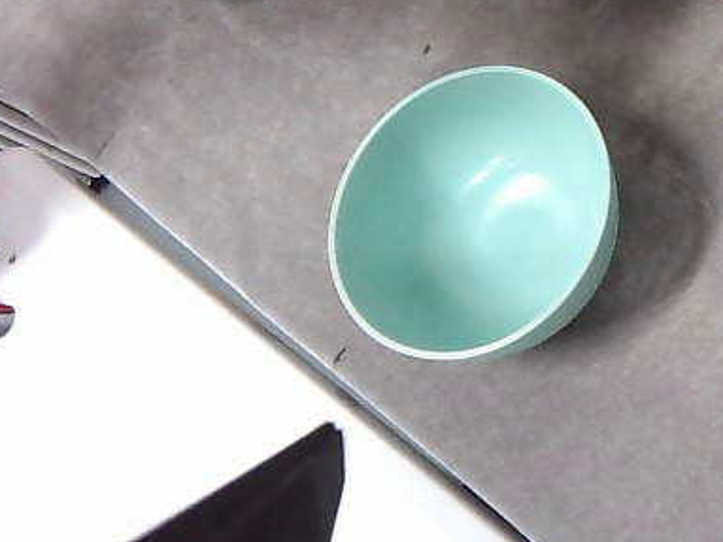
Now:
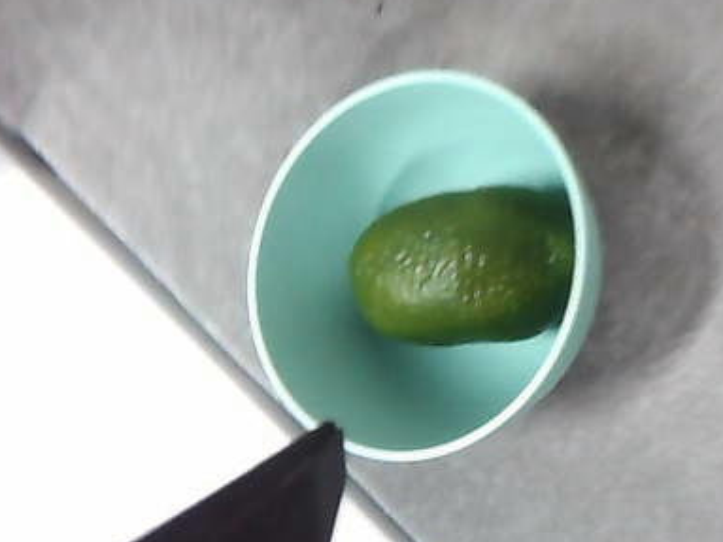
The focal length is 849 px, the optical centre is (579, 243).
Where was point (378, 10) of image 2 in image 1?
[425, 51]
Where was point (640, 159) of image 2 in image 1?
[644, 148]
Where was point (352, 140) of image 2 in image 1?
[413, 129]
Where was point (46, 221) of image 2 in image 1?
[116, 238]
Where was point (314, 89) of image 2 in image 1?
[368, 114]
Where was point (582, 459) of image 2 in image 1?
[599, 386]
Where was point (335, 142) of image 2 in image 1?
[400, 129]
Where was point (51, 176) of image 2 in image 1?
[123, 201]
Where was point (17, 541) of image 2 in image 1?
[69, 518]
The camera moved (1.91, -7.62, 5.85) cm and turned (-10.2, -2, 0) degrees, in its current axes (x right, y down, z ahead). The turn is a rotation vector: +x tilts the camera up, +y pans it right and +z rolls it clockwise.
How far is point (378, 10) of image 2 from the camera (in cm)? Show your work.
Match in image 1: (425, 51)
Lens distortion: small
Corrected for the turn = (425, 51) rotated by (10.2, 2, 0) degrees = (447, -115)
Disparity in y = -115 − 10 = -125 px
Pixels from centre = -115 − 243 = -358 px
Depth = (focal length × move down − pixels from centre × move ahead) ÷ disparity = (849 × (-7.62) − (-358) × 5.85) ÷ (-125) = (-6469.38 − (-2094.3)) ÷ (-125) = -4375.08 ÷ (-125) = 35.0 cm
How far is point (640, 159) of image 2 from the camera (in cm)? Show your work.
Match in image 1: (644, 148)
Lens distortion: small
Corrected for the turn = (644, 148) rotated by (10.2, 2, 0) degrees = (677, -10)
Disparity in y = -10 − 159 = -169 px
Pixels from centre = -10 − 243 = -253 px
Depth = (focal length × move down − pixels from centre × move ahead) ÷ disparity = (849 × (-7.62) − (-253) × 5.85) ÷ (-169) = (-6469.38 − (-1480.05)) ÷ (-169) = -4989.33 ÷ (-169) = 29.5 cm
